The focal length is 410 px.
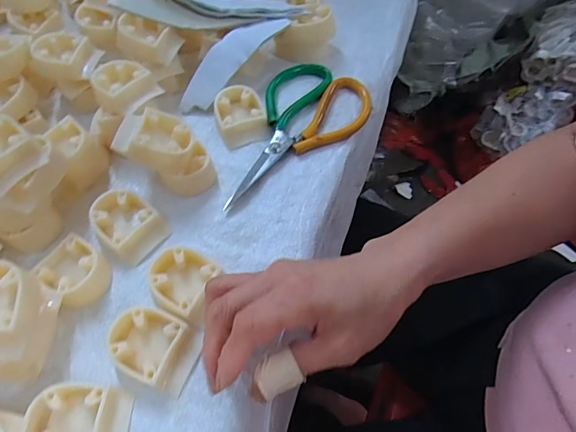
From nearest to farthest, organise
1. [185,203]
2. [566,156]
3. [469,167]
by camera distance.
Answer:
[566,156] < [185,203] < [469,167]

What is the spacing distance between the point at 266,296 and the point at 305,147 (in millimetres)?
194

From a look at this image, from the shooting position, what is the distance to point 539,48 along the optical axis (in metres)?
1.104

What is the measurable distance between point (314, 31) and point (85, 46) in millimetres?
234

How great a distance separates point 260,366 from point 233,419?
0.216ft

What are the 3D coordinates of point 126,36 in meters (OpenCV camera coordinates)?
(-0.156, -0.173, 0.381)

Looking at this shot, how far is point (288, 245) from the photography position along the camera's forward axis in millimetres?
331

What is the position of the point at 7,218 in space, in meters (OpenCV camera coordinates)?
(-0.219, 0.002, 0.300)

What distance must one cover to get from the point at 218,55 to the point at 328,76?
0.117m

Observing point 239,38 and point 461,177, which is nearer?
point 239,38

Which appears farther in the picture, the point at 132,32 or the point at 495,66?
the point at 495,66

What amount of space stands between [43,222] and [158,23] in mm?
228

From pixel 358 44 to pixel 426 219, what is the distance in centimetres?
26.1

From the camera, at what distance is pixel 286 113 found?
39.8cm

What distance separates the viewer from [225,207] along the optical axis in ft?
1.144

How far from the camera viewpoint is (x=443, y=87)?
1.130 m

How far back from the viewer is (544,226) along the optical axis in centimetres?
30.3

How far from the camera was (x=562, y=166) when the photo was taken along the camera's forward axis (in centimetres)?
29.2

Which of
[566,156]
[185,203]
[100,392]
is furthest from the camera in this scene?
[185,203]

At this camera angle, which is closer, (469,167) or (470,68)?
(470,68)

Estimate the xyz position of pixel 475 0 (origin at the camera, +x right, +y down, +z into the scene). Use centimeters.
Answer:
(45.5, -52.7, 104.5)

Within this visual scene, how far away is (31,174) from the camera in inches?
11.31

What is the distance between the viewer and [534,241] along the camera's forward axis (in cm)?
30.8
